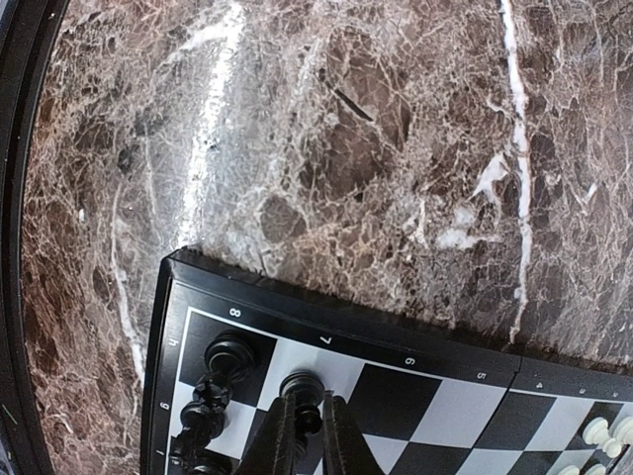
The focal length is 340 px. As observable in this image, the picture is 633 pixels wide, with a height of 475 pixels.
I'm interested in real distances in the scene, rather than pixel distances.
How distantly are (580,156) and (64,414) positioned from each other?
0.30m

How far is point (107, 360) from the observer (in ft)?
0.44

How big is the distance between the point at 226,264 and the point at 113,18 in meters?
0.12

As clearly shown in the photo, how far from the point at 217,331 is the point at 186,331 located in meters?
0.01

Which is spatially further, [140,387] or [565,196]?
[140,387]

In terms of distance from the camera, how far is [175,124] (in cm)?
11.7

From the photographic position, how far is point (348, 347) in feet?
0.36

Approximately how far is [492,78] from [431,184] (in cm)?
5.1

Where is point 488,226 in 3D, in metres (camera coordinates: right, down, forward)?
(0.070, -0.005, 0.118)

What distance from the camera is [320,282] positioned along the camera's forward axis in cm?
12.4

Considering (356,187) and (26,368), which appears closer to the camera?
(356,187)

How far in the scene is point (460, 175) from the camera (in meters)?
0.12

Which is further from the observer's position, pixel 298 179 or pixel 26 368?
pixel 26 368

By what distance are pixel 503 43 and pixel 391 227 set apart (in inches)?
3.59

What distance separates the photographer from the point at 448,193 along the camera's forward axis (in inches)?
4.62

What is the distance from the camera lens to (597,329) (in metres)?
0.12

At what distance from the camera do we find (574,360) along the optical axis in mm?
125

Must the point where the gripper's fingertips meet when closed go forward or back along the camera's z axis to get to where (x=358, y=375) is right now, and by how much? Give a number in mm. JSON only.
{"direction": "forward", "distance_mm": 19}

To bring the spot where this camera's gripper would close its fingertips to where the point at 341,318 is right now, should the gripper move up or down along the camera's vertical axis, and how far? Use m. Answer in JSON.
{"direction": "up", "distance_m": 0.025}

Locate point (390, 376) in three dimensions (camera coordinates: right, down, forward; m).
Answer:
(0.030, 0.049, 0.112)

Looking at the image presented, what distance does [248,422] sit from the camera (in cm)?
11.7

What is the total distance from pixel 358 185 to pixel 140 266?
91 mm

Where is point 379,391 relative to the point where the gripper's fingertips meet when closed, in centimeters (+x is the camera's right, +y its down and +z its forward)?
(2.6, 0.4, 2.0)

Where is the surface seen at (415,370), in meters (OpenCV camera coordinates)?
(0.039, 0.048, 0.111)

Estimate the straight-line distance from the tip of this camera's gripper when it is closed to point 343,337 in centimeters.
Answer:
2.8
